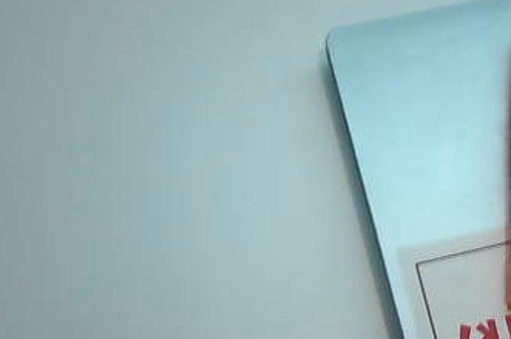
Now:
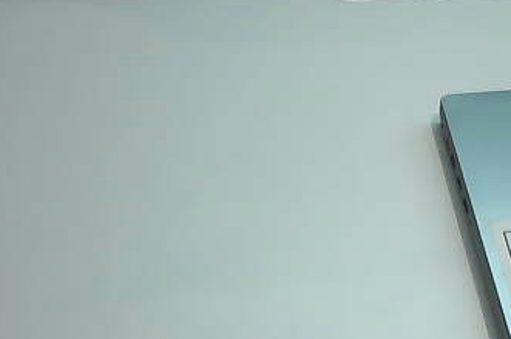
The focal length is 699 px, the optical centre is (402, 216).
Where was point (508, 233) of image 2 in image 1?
[422, 265]
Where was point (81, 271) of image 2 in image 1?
out of view
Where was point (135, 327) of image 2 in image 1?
out of view
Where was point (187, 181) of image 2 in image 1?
[4, 202]
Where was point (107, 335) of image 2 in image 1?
out of view
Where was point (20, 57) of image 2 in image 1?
out of view
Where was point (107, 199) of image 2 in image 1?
out of view
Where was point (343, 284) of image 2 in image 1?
out of view
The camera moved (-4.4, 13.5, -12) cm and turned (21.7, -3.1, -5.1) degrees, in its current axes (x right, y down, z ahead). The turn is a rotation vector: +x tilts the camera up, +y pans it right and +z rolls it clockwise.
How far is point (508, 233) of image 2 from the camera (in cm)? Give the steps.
Match in image 1: (422, 265)
Lens distortion: small
Without the rotation = (422, 265) rotated by (-21.7, 3.1, 5.1) degrees = (447, 557)
Shift in y = 557 - 233 = 324 px
Pixels from centre = 557 - 216 = 341 px
Depth = (focal length × move down - pixels from centre × move ahead) / shift = (699 × 13.5 - 341 × (-12)) / 324 = (9436.5 - (-4092)) / 324 = 13528.5 / 324 = 41.8 cm
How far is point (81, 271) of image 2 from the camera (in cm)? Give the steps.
Match in image 1: out of view, so can't triangulate
Depth ≈ 41.5 cm
